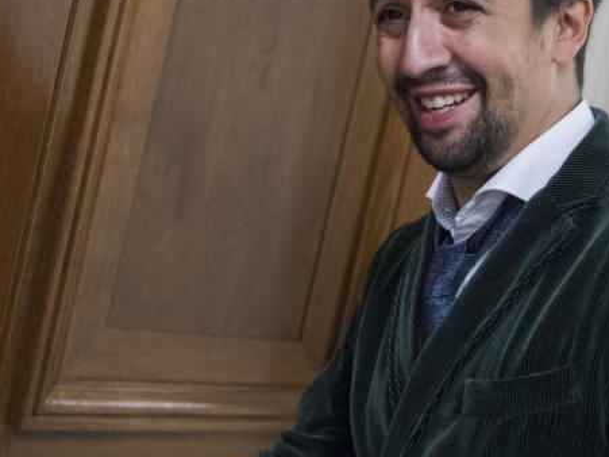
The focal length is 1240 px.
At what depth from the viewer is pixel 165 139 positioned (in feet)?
4.62

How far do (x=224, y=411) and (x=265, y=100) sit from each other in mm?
384

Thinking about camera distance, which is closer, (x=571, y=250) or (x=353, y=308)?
(x=571, y=250)

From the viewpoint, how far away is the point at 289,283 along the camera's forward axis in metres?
1.59

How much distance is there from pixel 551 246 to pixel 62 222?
53cm

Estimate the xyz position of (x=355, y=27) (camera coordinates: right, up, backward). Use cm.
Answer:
(7, 26, -158)

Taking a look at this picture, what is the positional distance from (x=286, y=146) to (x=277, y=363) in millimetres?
280

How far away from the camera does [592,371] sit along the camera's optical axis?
1.04 meters

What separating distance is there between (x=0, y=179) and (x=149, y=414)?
39cm

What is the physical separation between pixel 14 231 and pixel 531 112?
0.52m

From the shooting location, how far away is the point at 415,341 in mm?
1228

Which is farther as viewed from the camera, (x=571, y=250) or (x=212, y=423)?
(x=212, y=423)

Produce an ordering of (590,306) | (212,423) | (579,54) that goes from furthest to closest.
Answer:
(212,423), (579,54), (590,306)

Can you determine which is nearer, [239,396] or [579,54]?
[579,54]

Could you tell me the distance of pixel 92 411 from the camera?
1.40 meters

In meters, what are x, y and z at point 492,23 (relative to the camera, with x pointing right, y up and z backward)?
(0.18, 0.20, -1.19)

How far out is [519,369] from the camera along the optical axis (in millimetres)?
1081

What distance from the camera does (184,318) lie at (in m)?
1.49

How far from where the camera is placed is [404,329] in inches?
48.8

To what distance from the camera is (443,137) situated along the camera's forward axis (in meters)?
1.20

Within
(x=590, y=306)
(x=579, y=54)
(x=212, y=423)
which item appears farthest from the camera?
(x=212, y=423)

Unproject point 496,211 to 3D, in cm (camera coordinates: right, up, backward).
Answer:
(19, 2, -123)

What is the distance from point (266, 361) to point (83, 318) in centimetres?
29
